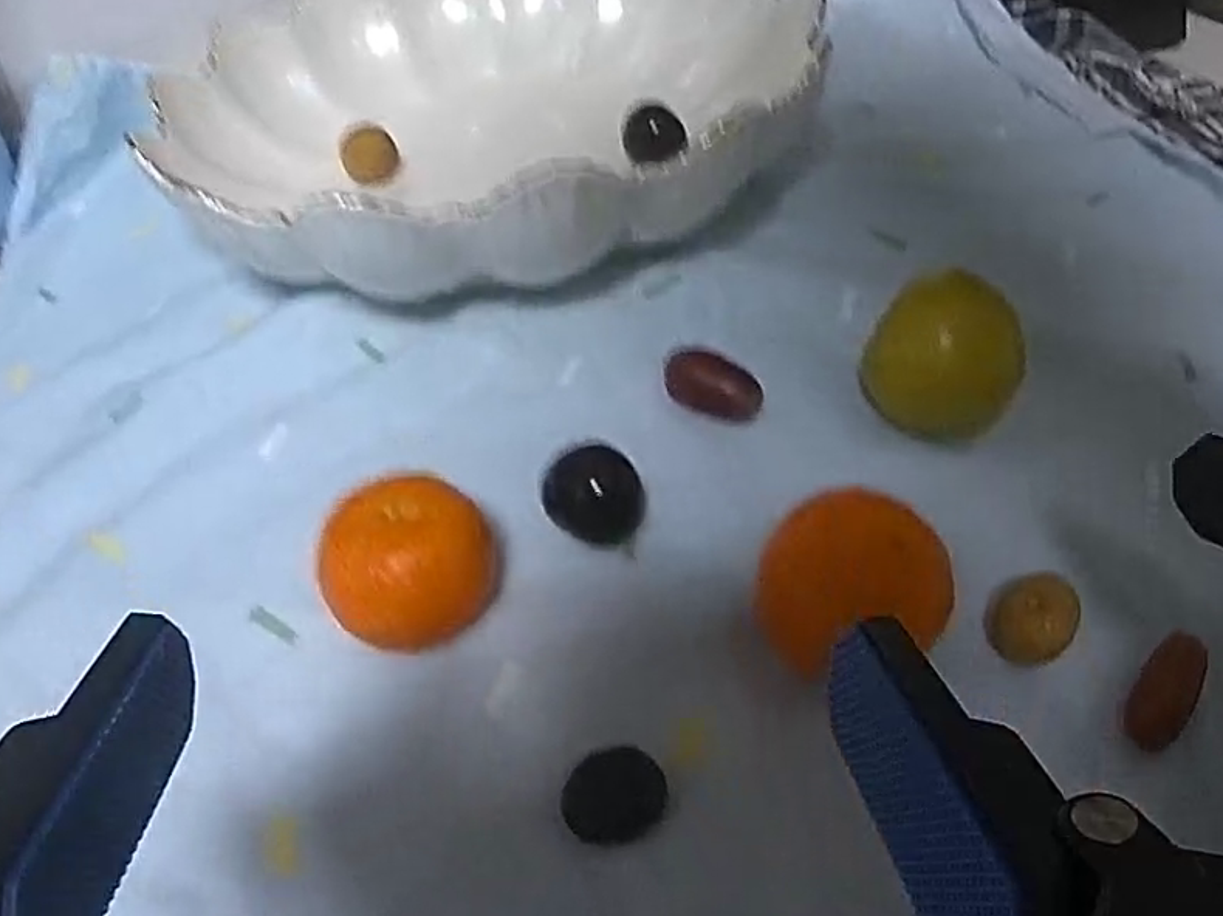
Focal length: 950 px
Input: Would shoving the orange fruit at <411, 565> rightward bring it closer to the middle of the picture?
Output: yes
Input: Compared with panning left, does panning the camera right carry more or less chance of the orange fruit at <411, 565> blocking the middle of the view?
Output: less
